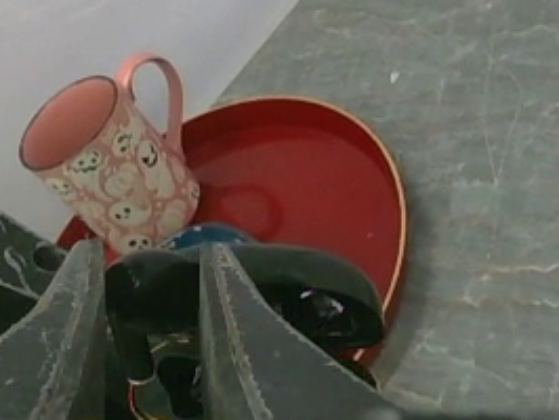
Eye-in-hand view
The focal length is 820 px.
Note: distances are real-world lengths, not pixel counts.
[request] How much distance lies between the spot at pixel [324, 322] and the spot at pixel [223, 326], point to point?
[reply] 7 centimetres.
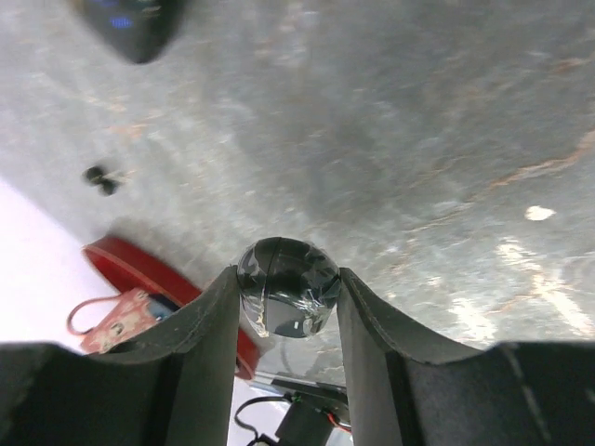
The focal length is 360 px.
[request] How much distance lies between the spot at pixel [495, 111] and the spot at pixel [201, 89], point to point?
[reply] 12 centimetres.
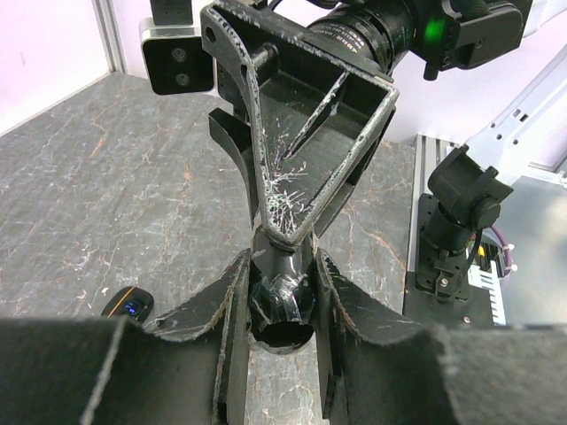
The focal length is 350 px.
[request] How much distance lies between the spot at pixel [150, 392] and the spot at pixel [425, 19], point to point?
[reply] 26 centimetres.
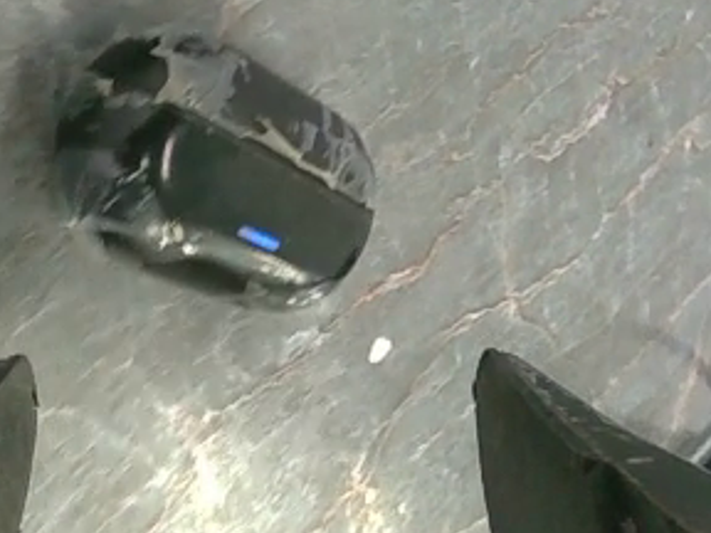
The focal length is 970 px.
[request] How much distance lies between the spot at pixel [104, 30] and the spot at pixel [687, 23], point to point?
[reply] 22 centimetres.
